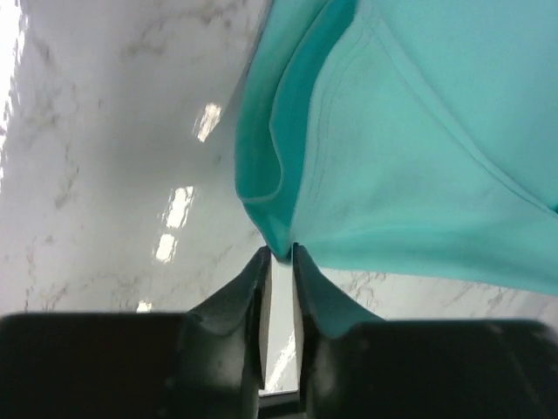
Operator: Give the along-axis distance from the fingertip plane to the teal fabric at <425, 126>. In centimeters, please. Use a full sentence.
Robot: Along the gripper's pointing direction, the teal fabric at <425, 126> lies ahead of the fingertips by 10.5 centimeters.
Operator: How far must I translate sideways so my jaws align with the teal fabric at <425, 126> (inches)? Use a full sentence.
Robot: Relative to the jaws, the side-to-side position of the teal fabric at <425, 126> is 3.7 inches to the right.
